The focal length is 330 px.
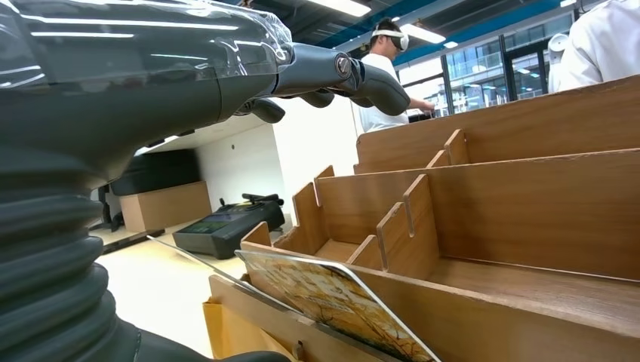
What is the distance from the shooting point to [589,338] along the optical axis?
0.07 meters

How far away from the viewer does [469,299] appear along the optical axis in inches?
3.72

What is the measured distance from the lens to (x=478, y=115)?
7.65 inches

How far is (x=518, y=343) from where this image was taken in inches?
3.37

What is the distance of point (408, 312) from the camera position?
113 mm
